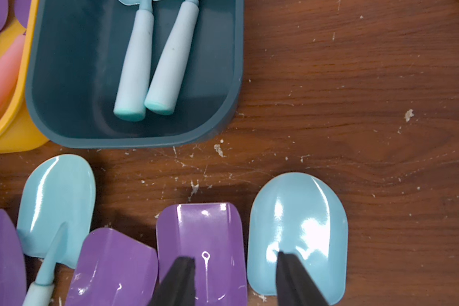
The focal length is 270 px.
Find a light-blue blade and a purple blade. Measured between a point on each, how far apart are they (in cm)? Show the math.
Light-blue blade: at (300, 226), depth ~ 20.5 cm
Purple blade: at (204, 242), depth ~ 20.9 cm
Offset in the image plane ~ 7.4 cm
Depth offset = 20.9 - 20.5 = 0.4 cm
Distance = sqrt(offset in the image plane**2 + depth offset**2) = sqrt(7.4**2 + 0.4**2) = 7.4 cm
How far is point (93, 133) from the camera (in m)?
0.238
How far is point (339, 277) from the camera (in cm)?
19.6
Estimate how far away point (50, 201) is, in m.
0.245
